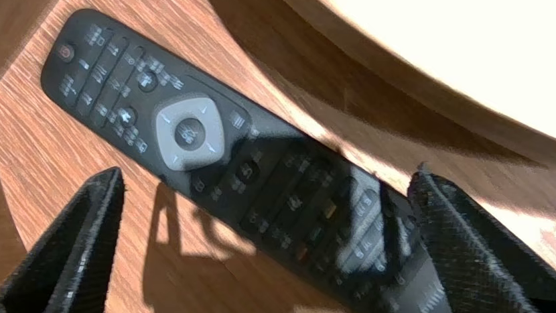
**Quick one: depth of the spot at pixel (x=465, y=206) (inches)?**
about 4.0 inches

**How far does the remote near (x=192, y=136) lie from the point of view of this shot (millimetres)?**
about 179 millimetres

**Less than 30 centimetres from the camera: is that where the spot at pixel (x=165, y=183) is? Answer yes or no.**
yes

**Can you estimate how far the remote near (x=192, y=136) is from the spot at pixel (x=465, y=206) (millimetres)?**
about 111 millimetres

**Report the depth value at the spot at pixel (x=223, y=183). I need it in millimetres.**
about 180 millimetres

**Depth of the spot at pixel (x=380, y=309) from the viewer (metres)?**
about 0.174 metres

